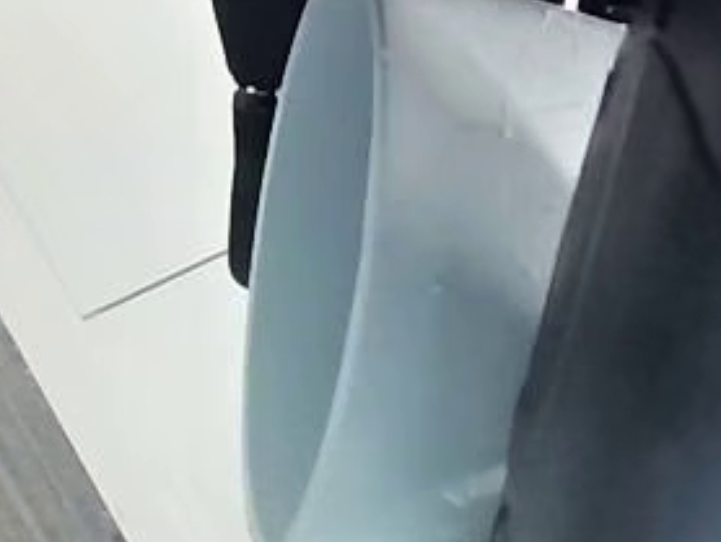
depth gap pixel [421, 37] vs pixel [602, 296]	0.027 m.
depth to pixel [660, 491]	0.061 m.
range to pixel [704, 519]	0.059 m.
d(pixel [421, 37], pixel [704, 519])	0.058 m.
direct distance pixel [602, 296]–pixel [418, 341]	0.032 m.
